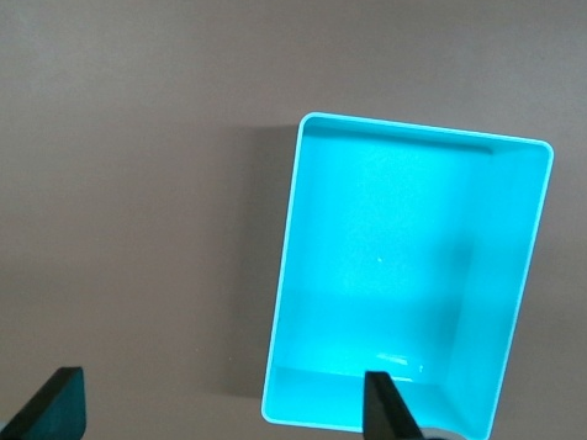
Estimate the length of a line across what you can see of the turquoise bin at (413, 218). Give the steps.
True span ≈ 25.4 cm
Edge pixels: (281, 264), (521, 297)
Span in pixels = √((521 − 281)² + (297 − 264)²) = 242 px
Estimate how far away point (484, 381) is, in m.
0.494
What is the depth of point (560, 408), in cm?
59.5
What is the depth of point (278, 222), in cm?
56.5
